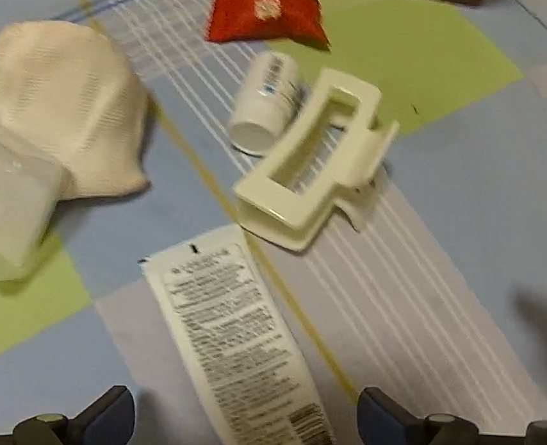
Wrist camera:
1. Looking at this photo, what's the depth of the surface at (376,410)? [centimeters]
12.1
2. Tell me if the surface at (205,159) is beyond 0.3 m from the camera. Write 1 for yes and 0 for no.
0
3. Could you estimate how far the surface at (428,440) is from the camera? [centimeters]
9.8
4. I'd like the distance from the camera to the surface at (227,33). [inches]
9.9
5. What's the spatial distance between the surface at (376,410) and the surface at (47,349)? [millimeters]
131
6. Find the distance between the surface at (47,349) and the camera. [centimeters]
17.2
